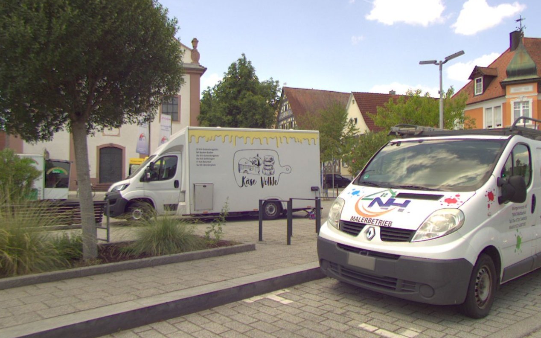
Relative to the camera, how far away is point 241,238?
28.4 ft

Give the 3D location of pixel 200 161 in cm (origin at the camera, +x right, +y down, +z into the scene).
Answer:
(-204, -20, 1234)

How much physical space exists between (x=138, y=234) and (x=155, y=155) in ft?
18.2

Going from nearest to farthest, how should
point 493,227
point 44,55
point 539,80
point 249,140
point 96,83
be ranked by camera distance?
point 493,227 < point 44,55 < point 96,83 < point 249,140 < point 539,80

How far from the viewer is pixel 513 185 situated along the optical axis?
14.9ft

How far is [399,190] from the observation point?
4880 millimetres

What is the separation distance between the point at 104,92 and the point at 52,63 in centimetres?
178

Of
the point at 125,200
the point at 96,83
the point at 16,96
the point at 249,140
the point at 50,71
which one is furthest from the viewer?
the point at 249,140

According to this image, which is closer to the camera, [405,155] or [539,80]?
[405,155]

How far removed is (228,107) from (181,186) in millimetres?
28269

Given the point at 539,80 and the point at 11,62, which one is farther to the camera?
the point at 539,80

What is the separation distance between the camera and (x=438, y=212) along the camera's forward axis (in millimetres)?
4395

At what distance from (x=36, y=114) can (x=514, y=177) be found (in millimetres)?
6265

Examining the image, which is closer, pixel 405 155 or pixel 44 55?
pixel 44 55

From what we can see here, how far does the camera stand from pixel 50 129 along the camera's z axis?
20.9ft

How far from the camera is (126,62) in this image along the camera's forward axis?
561cm

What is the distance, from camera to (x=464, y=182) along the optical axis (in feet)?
15.0

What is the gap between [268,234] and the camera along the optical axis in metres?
9.23

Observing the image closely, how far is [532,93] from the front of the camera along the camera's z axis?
105ft

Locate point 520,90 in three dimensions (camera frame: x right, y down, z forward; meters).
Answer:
(18.87, -5.66, 32.38)

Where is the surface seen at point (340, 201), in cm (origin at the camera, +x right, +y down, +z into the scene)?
(87, 39, 528)

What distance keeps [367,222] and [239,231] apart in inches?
224

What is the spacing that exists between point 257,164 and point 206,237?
5.24 meters
